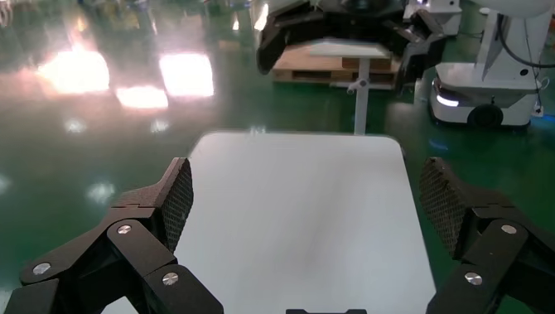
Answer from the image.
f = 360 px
Need depth of the spot at pixel [115, 286] from the camera. Answer in a sentence. -> The picture puts the spot at pixel [115, 286] at a depth of 10.4 cm.
Give me the depth of the spot at pixel [248, 66]. Answer in a sentence. -> The distance between the lens and the spot at pixel [248, 66] is 216.4 cm.
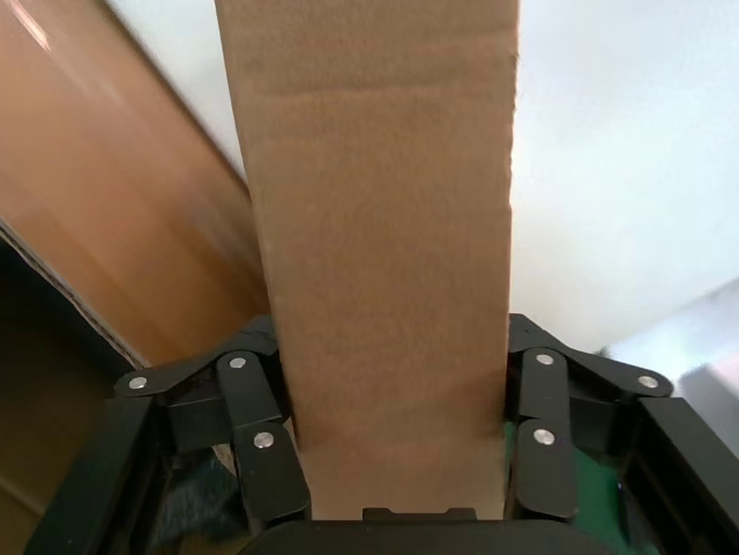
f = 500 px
Need depth of the spot at pixel [316, 393] from the camera. Answer in a sentence. -> The picture puts the spot at pixel [316, 393] at a depth of 12.0 cm.
Give me the depth of the spot at pixel [574, 324]. Answer in a sentence. -> The distance between the lens and the spot at pixel [574, 324] is 44.4 cm.
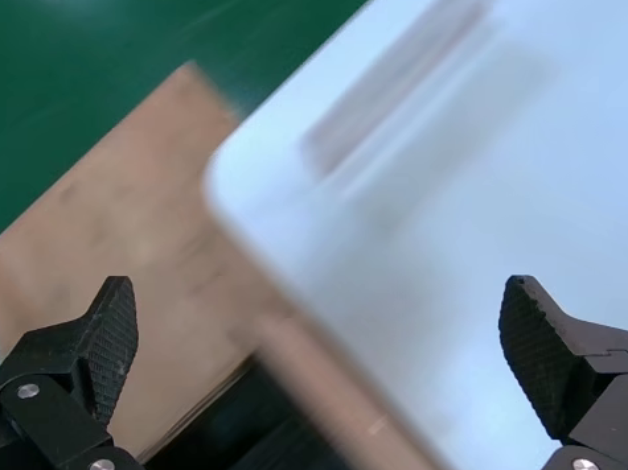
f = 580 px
Need depth of the spot at pixel [61, 404] from the camera. Answer in a sentence. -> The picture puts the spot at pixel [61, 404] at a depth of 9.7 cm.
Give me the depth of the spot at pixel [56, 416]. Answer in a sentence. -> The distance between the lens and the spot at pixel [56, 416] is 9.4 cm.
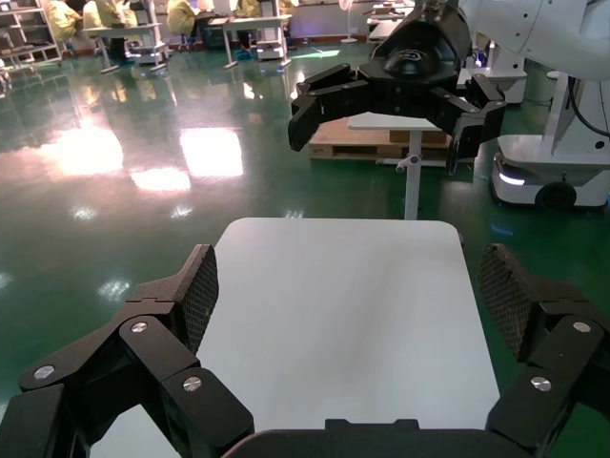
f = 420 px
Need depth of the spot at pixel [132, 331] from the camera. Answer in a sentence. -> The picture puts the spot at pixel [132, 331] at a depth of 10.5 cm.
Give me the depth of the spot at pixel [164, 349]. Answer in a sentence. -> The distance between the lens and the spot at pixel [164, 349] is 9.8 cm.
